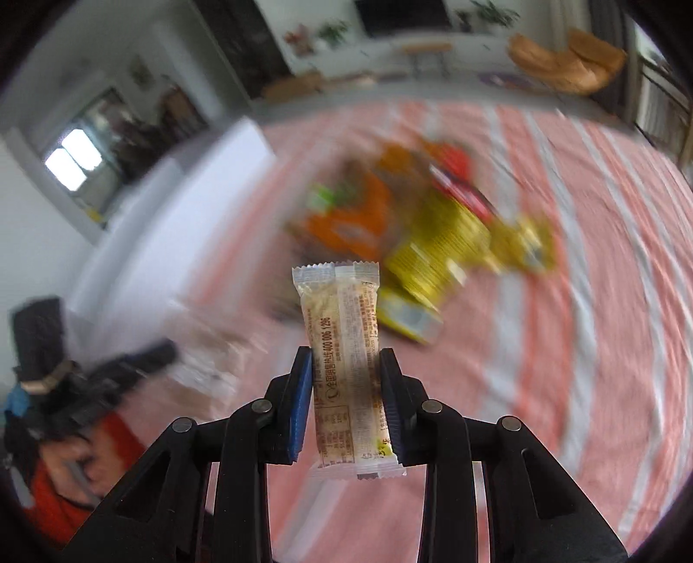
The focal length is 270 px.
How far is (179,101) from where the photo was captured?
2.721 metres

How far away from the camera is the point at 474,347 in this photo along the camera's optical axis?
0.622 feet

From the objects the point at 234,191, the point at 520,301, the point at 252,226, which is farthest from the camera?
the point at 234,191

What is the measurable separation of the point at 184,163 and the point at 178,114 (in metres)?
3.885

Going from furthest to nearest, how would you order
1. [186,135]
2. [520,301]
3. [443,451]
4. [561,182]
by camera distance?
[186,135]
[561,182]
[520,301]
[443,451]

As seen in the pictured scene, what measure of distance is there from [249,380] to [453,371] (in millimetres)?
182

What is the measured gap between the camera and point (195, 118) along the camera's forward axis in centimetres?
306.0

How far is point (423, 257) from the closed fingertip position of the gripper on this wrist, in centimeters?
11.4

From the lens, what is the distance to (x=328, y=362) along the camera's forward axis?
0.114 meters

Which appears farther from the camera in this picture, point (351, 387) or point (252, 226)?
point (252, 226)

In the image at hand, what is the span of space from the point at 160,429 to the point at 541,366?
0.393 m

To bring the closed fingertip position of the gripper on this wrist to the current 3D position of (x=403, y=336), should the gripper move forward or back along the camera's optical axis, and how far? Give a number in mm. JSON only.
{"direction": "forward", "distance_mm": 84}

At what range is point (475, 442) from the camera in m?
0.063

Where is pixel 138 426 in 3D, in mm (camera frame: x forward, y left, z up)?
(238, 270, -185)

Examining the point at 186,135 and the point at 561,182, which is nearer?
the point at 561,182

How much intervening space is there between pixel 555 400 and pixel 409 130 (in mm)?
417

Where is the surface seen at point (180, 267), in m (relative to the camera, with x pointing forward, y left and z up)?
(0.357, 0.251, 0.029)

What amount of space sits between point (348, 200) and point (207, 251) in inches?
9.17

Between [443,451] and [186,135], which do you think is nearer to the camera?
[443,451]

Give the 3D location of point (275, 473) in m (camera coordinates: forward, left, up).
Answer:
(0.179, 0.057, -0.157)

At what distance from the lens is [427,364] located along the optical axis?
195 millimetres

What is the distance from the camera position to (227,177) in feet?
1.284

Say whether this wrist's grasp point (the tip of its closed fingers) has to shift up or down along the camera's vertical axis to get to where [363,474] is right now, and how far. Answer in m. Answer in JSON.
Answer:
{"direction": "down", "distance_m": 0.049}

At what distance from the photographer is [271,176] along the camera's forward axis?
1.368 ft

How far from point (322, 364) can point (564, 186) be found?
0.350 m

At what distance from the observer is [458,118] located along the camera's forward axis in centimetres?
36.2

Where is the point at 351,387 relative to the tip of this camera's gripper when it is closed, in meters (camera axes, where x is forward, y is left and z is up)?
(-0.019, -0.002, -0.007)
